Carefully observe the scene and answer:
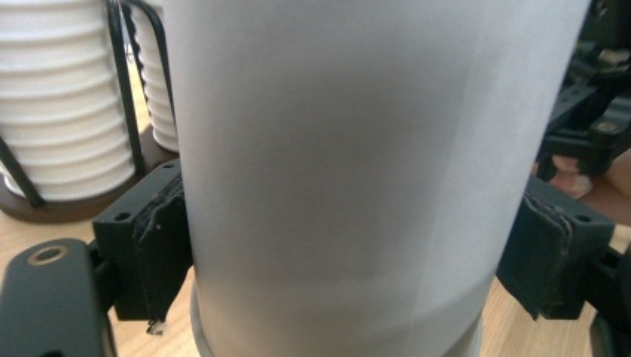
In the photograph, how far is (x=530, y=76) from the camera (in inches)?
1.85

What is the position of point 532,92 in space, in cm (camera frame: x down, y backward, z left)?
(-1.3, -4.9, -3.3)

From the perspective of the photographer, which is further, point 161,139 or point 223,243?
point 161,139

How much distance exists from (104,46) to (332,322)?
219mm

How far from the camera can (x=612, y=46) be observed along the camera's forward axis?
0.550 ft

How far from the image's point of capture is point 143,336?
6.55 inches

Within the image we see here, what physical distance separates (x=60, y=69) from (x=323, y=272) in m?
0.205

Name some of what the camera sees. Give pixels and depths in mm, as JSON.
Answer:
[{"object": "cup", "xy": [357, 170], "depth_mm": 47}]

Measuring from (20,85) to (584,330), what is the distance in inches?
14.21

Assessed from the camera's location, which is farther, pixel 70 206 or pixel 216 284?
pixel 70 206

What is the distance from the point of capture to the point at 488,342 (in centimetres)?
18.7

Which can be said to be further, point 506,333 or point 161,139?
point 161,139

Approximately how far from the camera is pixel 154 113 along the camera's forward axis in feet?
0.880

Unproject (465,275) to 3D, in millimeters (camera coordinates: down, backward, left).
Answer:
(19, -62, -29)

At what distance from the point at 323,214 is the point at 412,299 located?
0.083ft

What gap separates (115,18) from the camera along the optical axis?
0.196 meters

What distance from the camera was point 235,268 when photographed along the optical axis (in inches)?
2.41

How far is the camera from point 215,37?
45 millimetres
